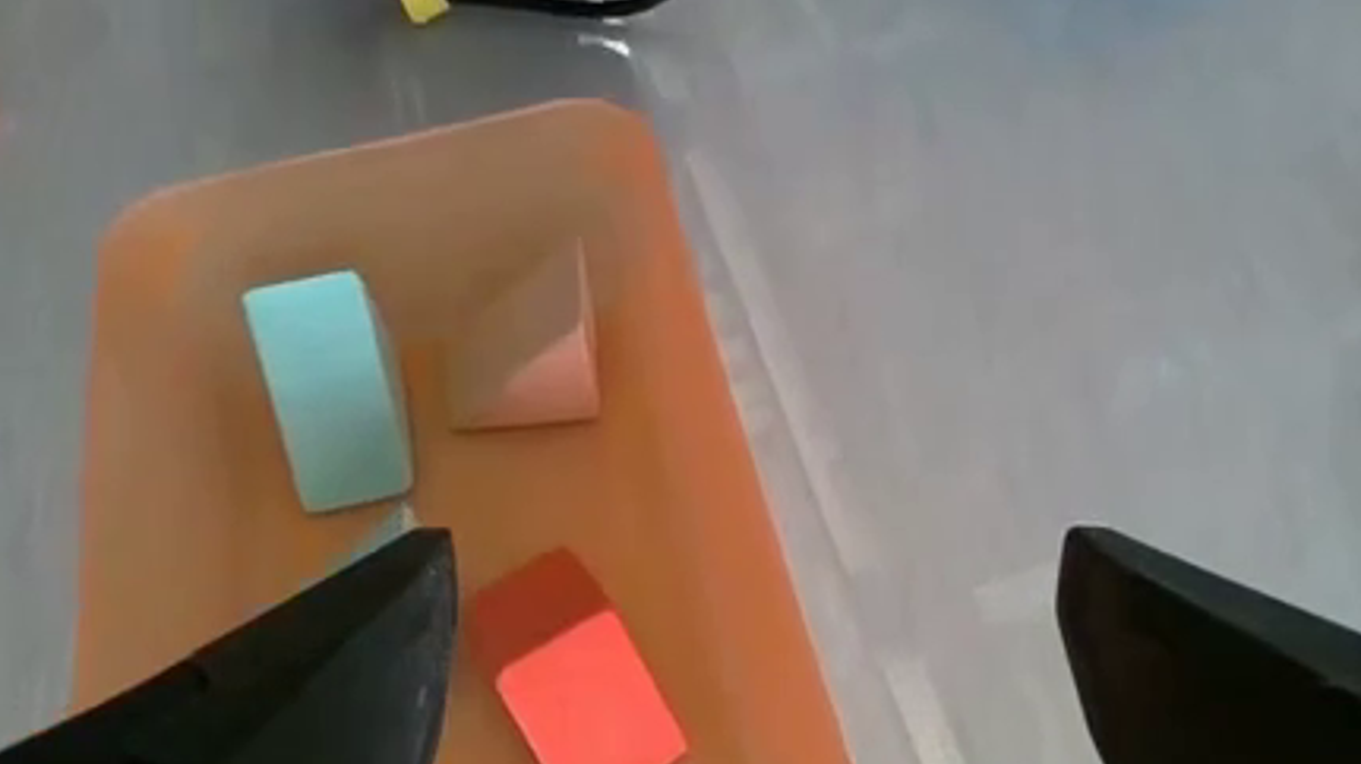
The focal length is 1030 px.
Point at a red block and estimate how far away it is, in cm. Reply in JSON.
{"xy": [544, 629], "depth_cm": 21.7}
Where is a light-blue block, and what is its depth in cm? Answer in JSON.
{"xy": [314, 320], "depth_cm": 24.8}
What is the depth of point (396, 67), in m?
0.35
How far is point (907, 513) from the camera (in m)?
0.26
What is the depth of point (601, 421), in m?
0.27
